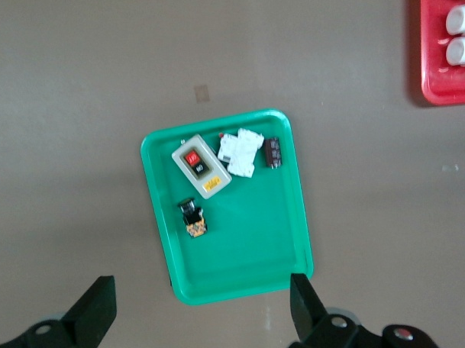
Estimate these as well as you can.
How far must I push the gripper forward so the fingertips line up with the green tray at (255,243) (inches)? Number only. 15.3
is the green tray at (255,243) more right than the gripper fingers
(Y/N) Y
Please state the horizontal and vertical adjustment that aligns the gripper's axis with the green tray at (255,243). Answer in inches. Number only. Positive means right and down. (2.8, 4.5)
